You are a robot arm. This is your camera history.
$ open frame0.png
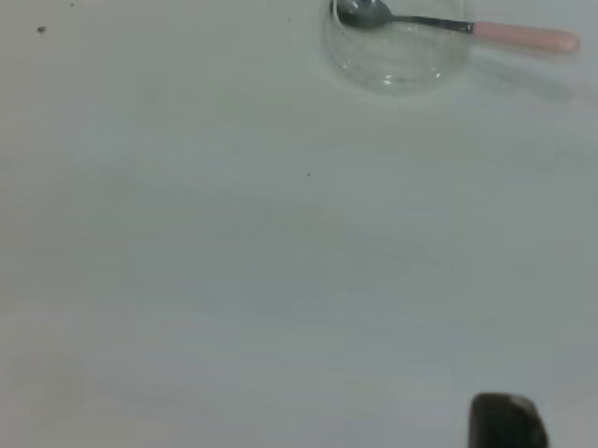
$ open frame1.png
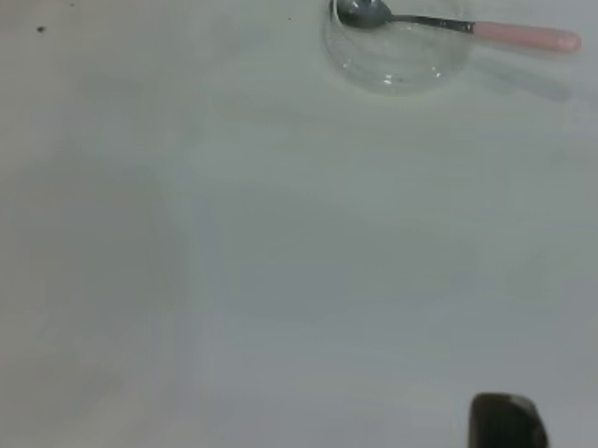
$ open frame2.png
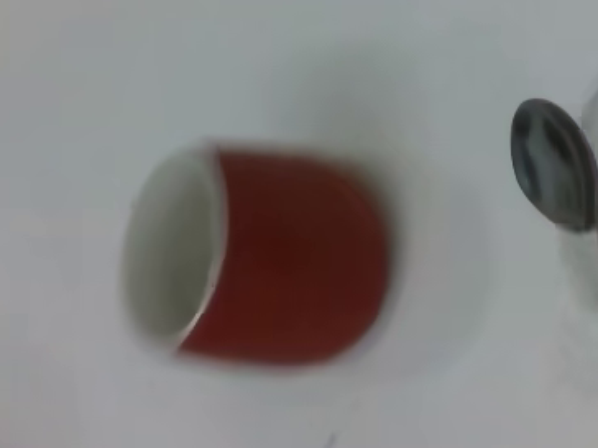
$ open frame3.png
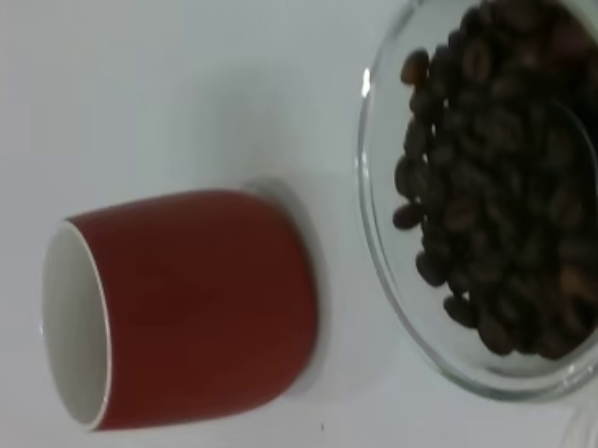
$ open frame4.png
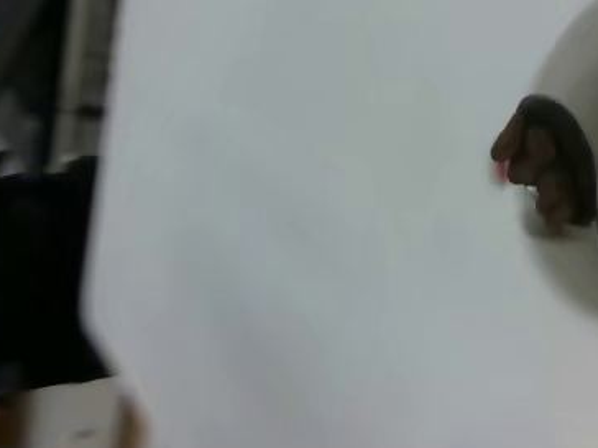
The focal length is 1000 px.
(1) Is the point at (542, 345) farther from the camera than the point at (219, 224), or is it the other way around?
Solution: the point at (219, 224)
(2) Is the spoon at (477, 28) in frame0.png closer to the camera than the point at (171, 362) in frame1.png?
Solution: no
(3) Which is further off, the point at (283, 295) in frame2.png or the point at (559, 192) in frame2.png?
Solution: the point at (283, 295) in frame2.png
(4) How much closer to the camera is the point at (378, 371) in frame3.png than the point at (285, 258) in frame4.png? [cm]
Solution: 18.5 cm
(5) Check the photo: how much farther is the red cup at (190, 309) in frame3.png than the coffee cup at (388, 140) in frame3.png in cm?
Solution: about 12.0 cm
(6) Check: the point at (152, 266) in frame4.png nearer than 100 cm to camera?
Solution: yes
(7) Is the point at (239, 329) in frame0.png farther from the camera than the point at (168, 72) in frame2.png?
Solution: no
